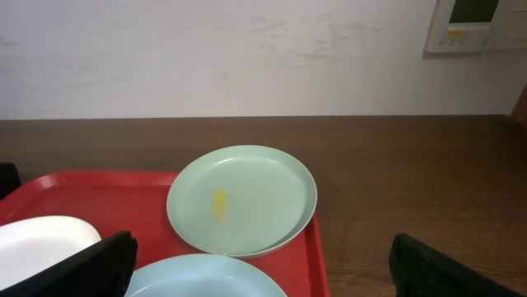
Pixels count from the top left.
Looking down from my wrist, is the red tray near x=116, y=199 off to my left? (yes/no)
Yes

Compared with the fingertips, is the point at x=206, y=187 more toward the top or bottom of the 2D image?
The point at x=206, y=187 is closer to the top edge than the fingertips.

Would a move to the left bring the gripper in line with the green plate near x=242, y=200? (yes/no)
Yes

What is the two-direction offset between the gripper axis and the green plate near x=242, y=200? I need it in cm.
Shift 2.6 cm to the left and 13.7 cm down.

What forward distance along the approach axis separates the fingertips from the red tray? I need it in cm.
Approx. 23.5 cm.

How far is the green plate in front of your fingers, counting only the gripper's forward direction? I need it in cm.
21.7 cm from the fingertips.

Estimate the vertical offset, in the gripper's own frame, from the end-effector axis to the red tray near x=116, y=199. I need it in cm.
In the end effector's frame, the vertical correction needed to align with the red tray near x=116, y=199 is 14.9 cm down.

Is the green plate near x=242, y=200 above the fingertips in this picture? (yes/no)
Yes.

